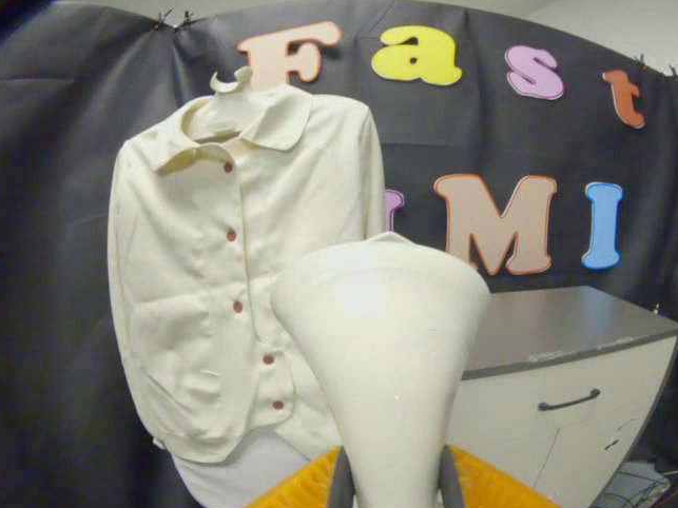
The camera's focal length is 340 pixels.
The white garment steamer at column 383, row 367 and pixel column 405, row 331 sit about 2.0 cm from each other.
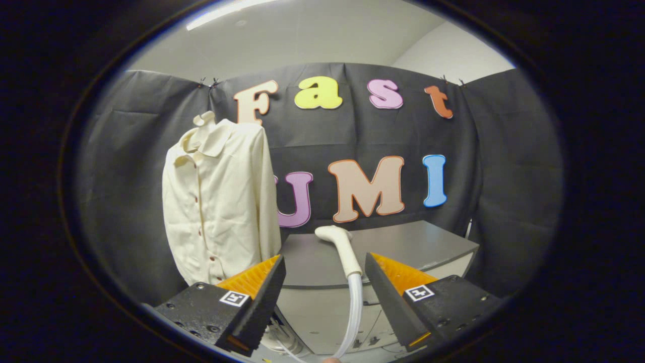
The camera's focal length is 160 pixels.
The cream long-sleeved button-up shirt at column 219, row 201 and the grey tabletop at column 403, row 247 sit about 49.5 cm from each other.
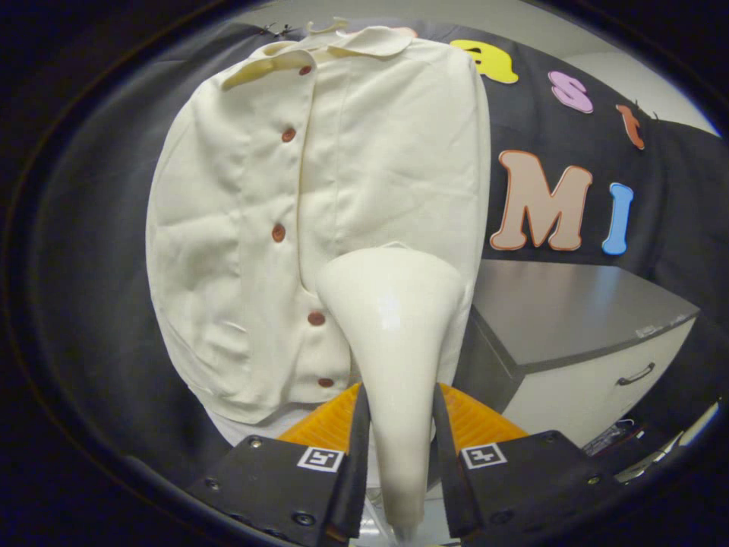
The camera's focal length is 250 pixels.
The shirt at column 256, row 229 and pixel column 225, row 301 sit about 8.7 cm from each other.
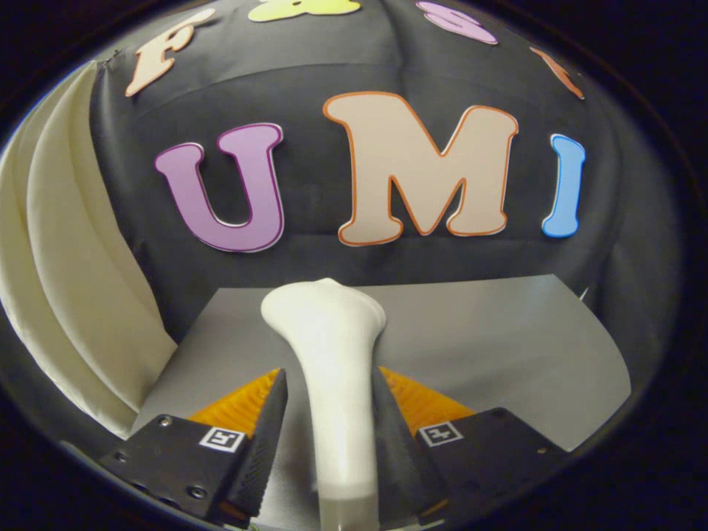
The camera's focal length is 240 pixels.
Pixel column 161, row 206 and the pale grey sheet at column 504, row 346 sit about 67.4 cm from each other.
